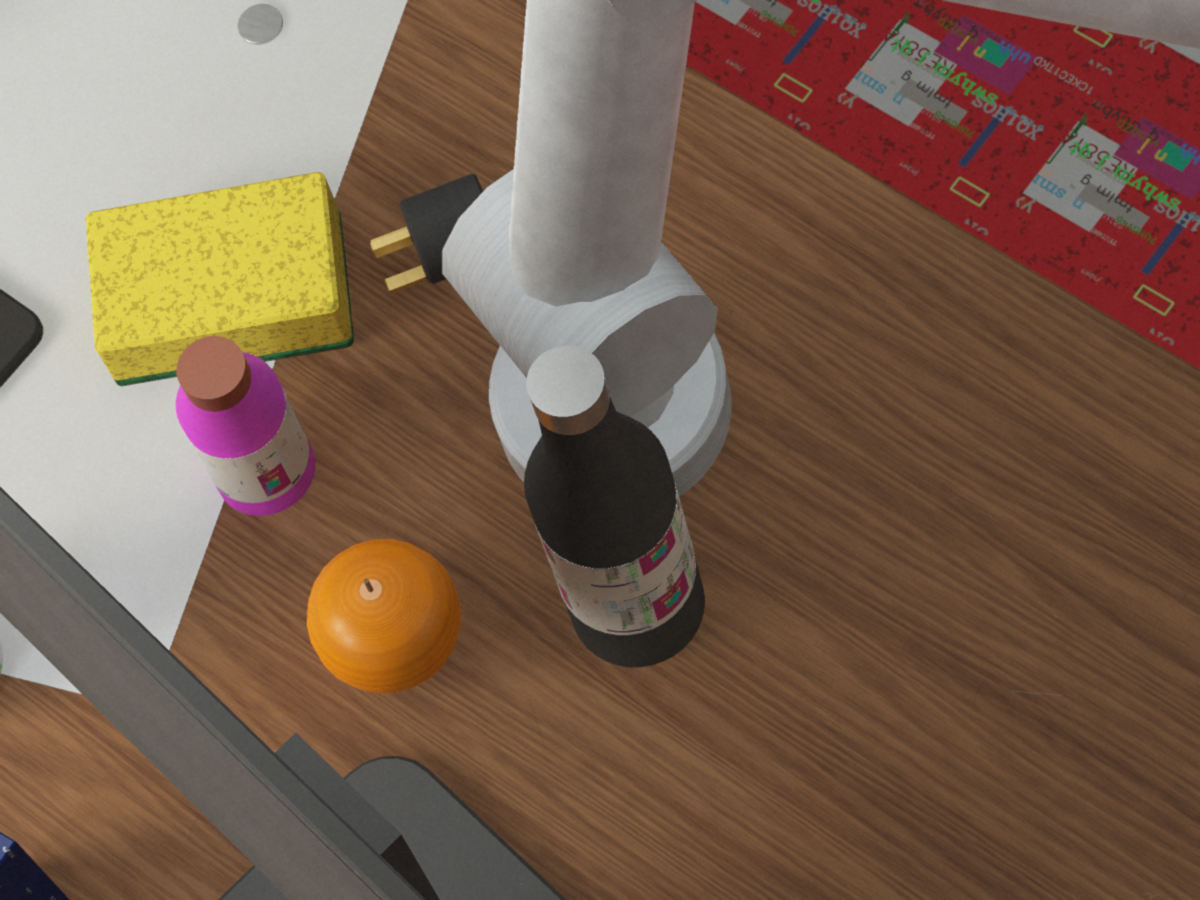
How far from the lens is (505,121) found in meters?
1.64

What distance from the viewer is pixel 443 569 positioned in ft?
4.93

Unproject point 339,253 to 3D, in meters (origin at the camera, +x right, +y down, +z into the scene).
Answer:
(-0.120, -0.091, 1.597)

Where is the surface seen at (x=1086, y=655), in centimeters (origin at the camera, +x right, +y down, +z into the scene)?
(20.9, 8.8, 149.1)

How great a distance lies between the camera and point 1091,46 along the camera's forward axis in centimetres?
261.8

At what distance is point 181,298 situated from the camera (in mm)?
1574

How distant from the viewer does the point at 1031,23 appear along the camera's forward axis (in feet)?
8.64

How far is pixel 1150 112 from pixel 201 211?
1170mm

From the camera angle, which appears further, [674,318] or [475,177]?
[475,177]

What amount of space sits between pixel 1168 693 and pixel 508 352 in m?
0.32

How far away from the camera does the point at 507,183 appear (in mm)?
1435

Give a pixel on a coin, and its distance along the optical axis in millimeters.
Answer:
[260,24], 1674 millimeters

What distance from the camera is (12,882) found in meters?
1.44

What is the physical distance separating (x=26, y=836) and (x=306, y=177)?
0.33m

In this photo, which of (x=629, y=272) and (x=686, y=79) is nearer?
(x=629, y=272)

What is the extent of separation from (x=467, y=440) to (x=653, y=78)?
1.048ft

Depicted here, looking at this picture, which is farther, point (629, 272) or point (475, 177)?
point (475, 177)

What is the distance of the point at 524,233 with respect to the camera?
1392 mm
